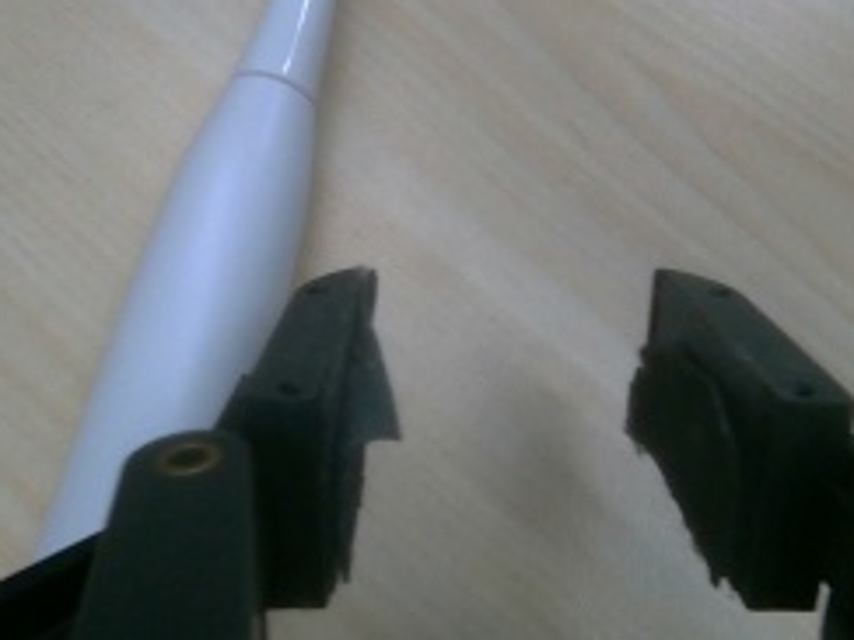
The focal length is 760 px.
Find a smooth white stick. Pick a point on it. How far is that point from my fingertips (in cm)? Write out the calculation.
Where the fingertips would meet: at (499, 334), depth ≈ 11.2 cm
Smooth white stick: at (211, 285), depth ≈ 12.7 cm
Forward = object depth − fingertip depth = 12.7 − 11.2 = 1.5 cm
Right of the fingertips ≈ -4.7 cm
Down from the fingertips ≈ -0.7 cm
Straight-line distance = √(forward² + right² + down²) = √(1.5² + (-4.7)² + (-0.7)²) = 5.0 cm
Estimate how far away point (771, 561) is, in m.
0.074
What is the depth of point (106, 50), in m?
0.156
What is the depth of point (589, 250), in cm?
15.1
